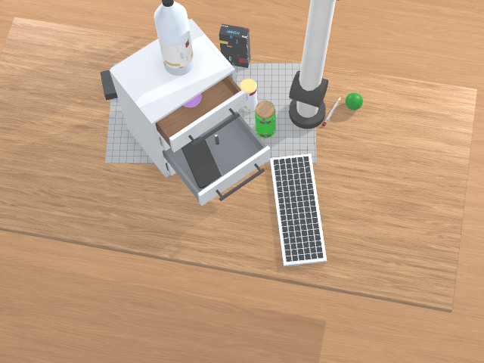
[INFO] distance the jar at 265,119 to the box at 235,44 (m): 0.28
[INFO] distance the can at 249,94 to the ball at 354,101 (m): 0.34
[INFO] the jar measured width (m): 0.06
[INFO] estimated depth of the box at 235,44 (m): 2.93
